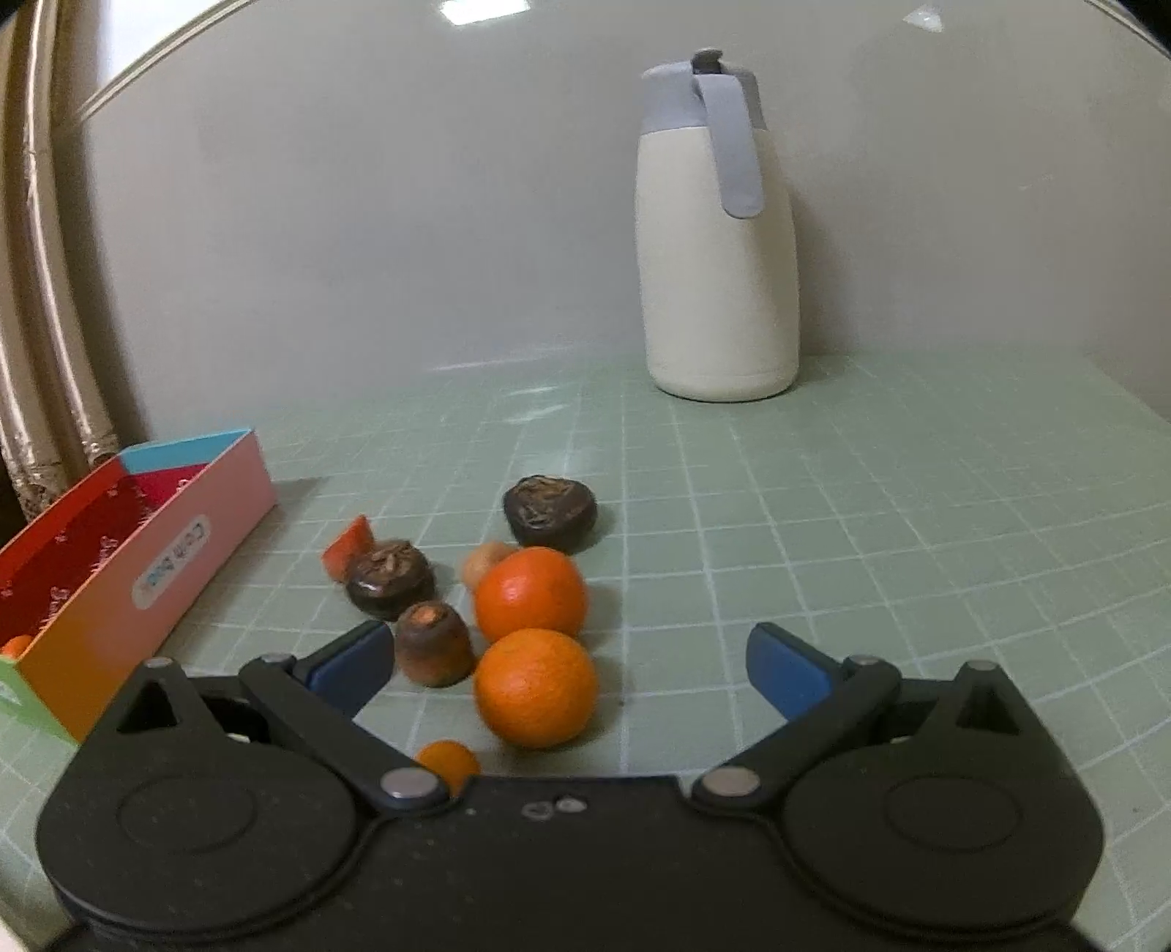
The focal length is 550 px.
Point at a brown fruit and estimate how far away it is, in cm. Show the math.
Pixel: (432, 646)
Opposite edges: (420, 602), (442, 687)
Size in pixels = √((442 − 420)² + (687 − 602)²) = 88 px
Real size ≈ 3.3 cm
Distance from the camera = focal length × real size / size in pixels = 550 × 3.3 / 88 = 20.6 cm
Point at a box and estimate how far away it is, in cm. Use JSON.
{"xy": [168, 510], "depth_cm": 24.2}
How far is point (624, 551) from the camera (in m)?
0.261
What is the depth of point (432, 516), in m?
0.314
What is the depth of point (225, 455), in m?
0.298
